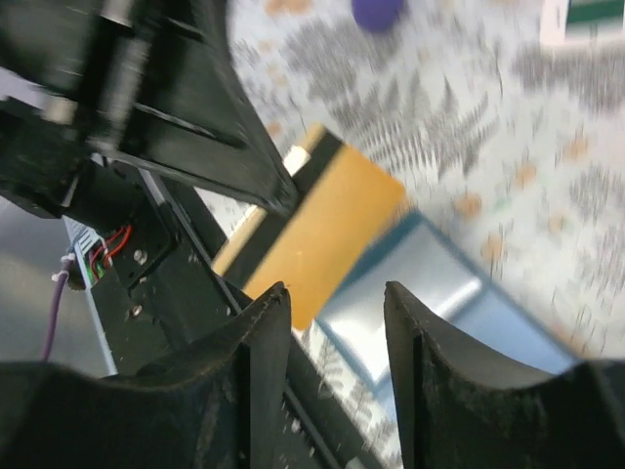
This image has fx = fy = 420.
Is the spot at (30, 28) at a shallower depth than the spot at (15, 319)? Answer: yes
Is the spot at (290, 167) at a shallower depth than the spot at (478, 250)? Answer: yes
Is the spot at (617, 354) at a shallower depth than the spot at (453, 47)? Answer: yes
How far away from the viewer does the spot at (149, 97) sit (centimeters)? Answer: 18.3 centimetres
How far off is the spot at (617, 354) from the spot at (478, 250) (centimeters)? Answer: 9.6 centimetres
